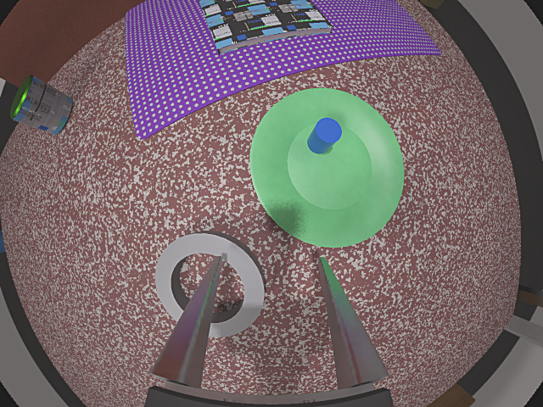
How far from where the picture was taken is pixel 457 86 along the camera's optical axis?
217 millimetres

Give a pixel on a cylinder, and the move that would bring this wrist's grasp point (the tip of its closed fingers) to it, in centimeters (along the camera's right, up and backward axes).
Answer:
(324,136), offset (4.6, 10.5, -0.2)

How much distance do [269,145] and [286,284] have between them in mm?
144

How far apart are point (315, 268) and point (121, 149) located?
0.893 ft

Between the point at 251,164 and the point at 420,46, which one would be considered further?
the point at 420,46

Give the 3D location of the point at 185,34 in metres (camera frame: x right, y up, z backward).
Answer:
(-0.127, 0.249, -0.203)

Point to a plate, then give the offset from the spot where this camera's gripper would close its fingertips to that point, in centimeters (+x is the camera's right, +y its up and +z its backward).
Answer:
(333, 179), offset (6.4, 7.2, -4.1)

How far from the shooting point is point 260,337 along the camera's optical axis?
0.199 m

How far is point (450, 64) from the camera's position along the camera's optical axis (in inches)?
8.59

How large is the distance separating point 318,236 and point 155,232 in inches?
6.89

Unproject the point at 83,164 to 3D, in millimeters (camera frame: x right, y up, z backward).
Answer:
(-271, 56, -197)

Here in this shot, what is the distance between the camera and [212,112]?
0.668 feet

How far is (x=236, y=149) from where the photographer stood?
0.203 meters

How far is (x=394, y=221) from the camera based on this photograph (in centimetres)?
20.6

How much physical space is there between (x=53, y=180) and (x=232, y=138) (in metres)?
0.326

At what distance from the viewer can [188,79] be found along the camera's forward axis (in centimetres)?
20.2

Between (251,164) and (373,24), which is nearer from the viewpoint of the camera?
(251,164)

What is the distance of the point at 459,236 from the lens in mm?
209
